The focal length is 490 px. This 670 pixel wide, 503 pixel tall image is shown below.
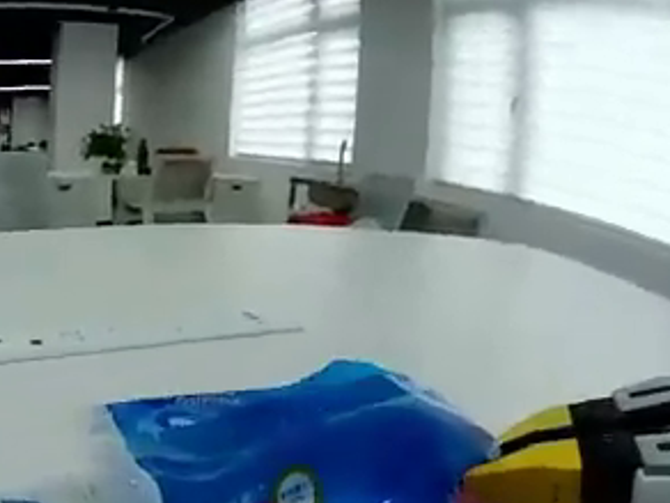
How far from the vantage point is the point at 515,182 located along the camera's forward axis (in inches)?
94.13

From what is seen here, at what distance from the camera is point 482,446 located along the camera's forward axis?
17.6 centimetres

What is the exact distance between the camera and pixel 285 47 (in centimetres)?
377.5

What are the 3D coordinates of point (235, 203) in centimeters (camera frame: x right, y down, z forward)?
(-65.3, -32.7, 319.0)

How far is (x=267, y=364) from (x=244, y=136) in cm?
410.5

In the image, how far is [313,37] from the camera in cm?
352.7

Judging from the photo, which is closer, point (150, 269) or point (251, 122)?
point (150, 269)

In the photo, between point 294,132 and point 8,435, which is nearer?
point 8,435

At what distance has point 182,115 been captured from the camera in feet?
16.52

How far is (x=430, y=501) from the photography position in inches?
6.01

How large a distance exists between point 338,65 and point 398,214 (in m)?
1.51

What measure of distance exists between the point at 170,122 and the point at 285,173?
6.957 feet

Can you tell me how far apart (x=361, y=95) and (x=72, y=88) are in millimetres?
3257

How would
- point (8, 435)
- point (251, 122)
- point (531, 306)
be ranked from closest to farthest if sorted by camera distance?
1. point (8, 435)
2. point (531, 306)
3. point (251, 122)

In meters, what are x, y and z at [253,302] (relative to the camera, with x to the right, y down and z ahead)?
(-0.087, 0.054, 0.514)

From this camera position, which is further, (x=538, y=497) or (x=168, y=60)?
(x=168, y=60)

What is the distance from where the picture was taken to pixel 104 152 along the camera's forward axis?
10.431 ft

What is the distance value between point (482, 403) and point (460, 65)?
263.2 cm

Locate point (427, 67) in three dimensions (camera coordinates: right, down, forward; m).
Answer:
(0.602, -1.099, 2.740)

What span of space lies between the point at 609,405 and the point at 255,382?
0.23 metres

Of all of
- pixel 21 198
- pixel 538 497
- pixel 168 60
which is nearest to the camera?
pixel 538 497

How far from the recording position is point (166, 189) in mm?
2889

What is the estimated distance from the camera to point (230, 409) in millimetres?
143
